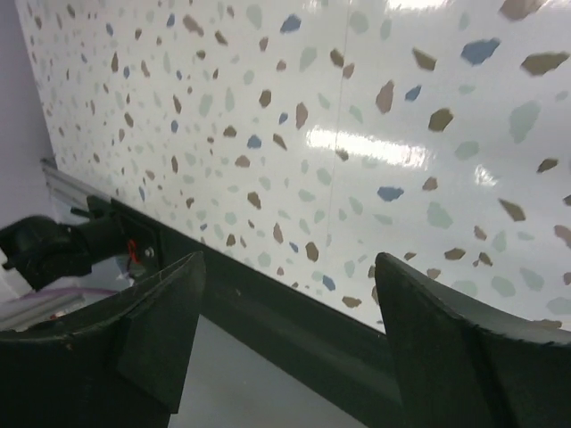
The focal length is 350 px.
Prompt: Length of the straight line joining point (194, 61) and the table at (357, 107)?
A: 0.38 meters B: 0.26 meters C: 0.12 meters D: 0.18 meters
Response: D

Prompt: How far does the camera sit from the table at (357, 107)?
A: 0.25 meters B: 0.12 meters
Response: A

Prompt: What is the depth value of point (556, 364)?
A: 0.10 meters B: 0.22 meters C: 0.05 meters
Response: C

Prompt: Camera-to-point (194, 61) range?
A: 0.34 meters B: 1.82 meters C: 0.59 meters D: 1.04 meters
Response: A

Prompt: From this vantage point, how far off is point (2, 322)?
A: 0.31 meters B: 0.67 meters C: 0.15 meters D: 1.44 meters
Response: B

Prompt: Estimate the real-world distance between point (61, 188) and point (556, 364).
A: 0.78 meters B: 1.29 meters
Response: A

